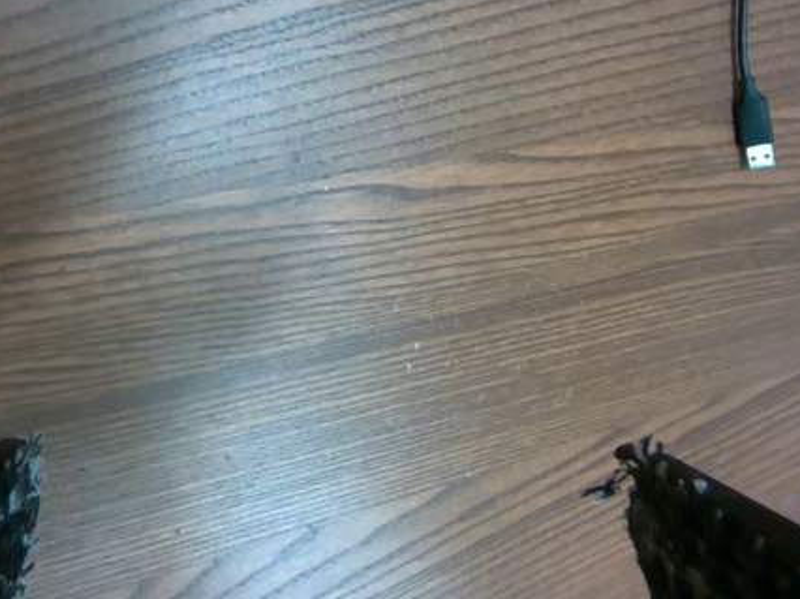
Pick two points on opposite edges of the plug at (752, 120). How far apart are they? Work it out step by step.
True span ≈ 4.9 cm
Edges: (748, 77), (757, 167)
Span in the image = √((757 − 748)² + (167 − 77)²) = 90 px
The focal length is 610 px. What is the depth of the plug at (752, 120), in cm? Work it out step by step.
Depth = focal length × true span / span in the image = 610 × 4.9 / 90 = 33.2 cm
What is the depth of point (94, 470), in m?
0.25
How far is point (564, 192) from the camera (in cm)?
30.1
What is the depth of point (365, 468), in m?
0.30
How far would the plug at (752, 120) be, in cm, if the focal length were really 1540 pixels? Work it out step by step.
Depth = focal length × true span / span in the image = 1540 × 4.9 / 90 = 83.8 cm
